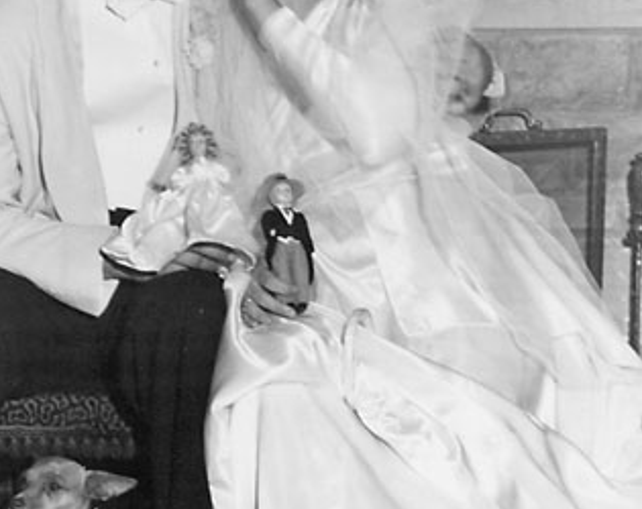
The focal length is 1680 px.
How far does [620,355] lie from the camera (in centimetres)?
359

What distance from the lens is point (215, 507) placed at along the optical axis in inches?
125

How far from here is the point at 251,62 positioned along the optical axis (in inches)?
145

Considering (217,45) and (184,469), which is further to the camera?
(217,45)

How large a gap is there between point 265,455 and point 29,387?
627 mm

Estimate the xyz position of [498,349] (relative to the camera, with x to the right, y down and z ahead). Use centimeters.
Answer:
(36, 19, 344)

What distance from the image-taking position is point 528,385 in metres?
3.46

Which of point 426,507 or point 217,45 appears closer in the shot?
point 426,507

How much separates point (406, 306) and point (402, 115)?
40cm

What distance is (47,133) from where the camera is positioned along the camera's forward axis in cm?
366

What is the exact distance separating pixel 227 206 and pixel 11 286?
0.47 metres

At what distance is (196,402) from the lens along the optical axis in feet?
10.5

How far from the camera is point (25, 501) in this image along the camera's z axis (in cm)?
309

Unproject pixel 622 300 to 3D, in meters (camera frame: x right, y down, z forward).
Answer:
(0.76, 0.12, 4.29)

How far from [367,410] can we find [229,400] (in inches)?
10.5

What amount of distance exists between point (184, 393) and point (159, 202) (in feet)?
1.52

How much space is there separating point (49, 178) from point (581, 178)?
1.27 meters

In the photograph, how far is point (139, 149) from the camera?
12.3 feet

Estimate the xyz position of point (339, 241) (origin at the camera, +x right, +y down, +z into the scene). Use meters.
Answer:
(0.04, -0.03, 3.53)

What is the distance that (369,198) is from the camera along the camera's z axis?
3544 mm

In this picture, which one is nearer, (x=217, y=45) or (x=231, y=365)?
(x=231, y=365)
